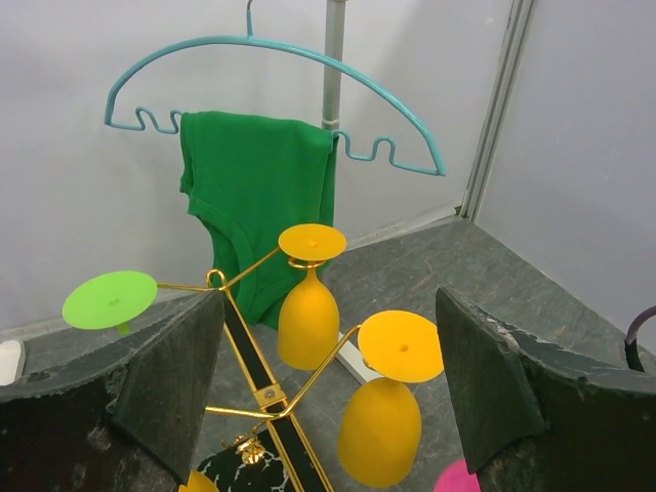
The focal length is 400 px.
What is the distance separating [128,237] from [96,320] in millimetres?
380

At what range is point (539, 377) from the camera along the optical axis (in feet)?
0.245

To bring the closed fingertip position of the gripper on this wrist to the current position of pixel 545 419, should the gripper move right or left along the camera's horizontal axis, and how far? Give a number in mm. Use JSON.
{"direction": "right", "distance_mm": 41}

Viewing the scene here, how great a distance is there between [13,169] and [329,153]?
17.65 inches

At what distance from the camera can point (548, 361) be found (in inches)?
3.23

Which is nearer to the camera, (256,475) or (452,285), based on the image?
(256,475)

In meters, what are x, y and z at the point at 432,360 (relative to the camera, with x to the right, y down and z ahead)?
(0.078, 0.092, 0.319)

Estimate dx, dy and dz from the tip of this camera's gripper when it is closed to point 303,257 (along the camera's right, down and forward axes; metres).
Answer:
(-0.029, -0.006, 0.271)

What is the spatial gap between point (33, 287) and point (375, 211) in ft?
2.143

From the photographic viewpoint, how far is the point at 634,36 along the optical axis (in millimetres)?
637

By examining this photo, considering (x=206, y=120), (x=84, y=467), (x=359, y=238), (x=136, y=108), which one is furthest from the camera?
(x=359, y=238)

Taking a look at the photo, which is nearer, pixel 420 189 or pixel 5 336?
pixel 5 336

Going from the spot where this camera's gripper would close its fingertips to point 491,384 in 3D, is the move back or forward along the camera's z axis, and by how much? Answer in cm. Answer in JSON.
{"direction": "back", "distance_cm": 5.3}

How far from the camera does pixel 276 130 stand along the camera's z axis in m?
0.424

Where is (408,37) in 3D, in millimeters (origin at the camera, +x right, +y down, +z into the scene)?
(130, -366, 699)

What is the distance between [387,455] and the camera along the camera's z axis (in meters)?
0.360

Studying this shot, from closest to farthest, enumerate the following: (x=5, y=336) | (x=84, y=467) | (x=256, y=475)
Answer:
1. (x=84, y=467)
2. (x=256, y=475)
3. (x=5, y=336)

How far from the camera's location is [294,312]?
0.475m

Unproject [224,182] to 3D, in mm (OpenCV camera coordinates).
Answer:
(-127, -72, 464)

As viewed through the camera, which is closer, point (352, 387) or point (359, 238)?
point (352, 387)

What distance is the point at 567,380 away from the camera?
2.68 inches

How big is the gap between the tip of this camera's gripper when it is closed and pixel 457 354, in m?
0.051

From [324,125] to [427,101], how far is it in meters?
0.399

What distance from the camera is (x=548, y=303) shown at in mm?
776

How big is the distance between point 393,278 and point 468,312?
0.710 m

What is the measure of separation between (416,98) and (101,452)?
31.87 inches

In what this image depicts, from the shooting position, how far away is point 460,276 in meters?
0.834
